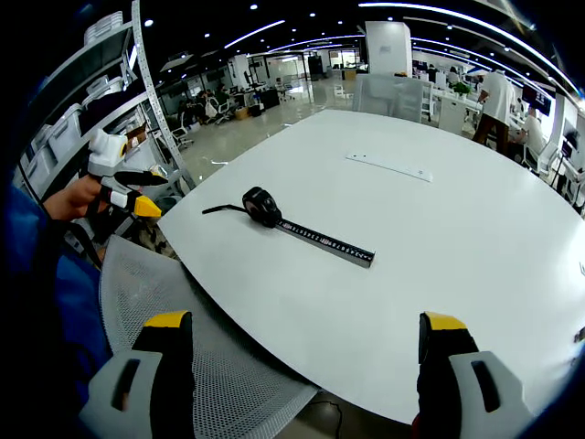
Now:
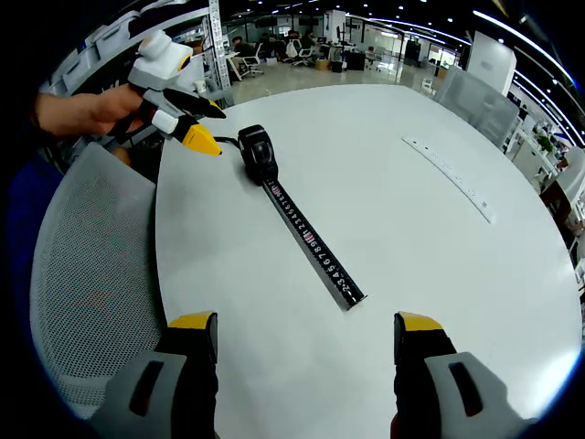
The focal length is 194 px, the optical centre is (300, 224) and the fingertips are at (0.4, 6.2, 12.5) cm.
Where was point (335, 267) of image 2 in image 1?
[349, 248]
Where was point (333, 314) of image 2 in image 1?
[360, 274]
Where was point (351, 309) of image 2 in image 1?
[371, 265]
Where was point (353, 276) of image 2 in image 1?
[361, 249]
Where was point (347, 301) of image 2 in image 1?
[367, 261]
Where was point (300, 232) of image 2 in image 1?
[318, 241]
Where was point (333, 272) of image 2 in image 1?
[350, 251]
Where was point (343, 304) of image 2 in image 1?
[365, 264]
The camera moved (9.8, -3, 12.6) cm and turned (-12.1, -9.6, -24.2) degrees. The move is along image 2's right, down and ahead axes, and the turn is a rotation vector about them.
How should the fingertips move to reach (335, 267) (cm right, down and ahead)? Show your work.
In image 1: (349, 248)
Lens distortion: small
Without the rotation = (349, 248) rotated by (12.1, 9.6, 24.2) degrees = (377, 234)
Parallax in x = 377 − 335 = 42 px
Pixels from centre = 377 − 300 = 77 px
Depth = (focal length × move right − pixels from centre × move ahead) / parallax = (194 × 9.8 − 77 × 12.6) / 42 = (1901.2 − 970.2) / 42 = 931 / 42 = 22.2 cm
Right of the camera ≈ 4.1 cm
Down from the camera ≈ 5.1 cm
From the fingertips = (right, down, depth) − fingertips = (4.1, 5.1, 22.2) − (0.4, 6.2, 12.5) = (3.7, -1.1, 9.7) cm
Would the fingertips close on that exact spot? no
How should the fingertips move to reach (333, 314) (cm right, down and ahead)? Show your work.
In image 1: (360, 274)
Lens distortion: small
Without the rotation = (360, 274) rotated by (12.1, 9.6, 24.2) degrees = (375, 262)
Parallax in y = 262 − 314 = -52 px
Pixels from centre = 262 − 224 = 38 px
Depth = (focal length × move down − pixels from centre × move ahead) / parallax = (194 × (-3) − 38 × 12.6) / (-52) = (-582 − 478.8) / (-52) = -1060.8 / (-52) = 20.4 cm
Right of the camera ≈ 3.8 cm
Down from the camera ≈ 10.3 cm
From the fingertips = (right, down, depth) − fingertips = (3.8, 10.3, 20.4) − (0.4, 6.2, 12.5) = (3.4, 4.1, 7.9) cm
Would the fingertips close on that exact spot? no
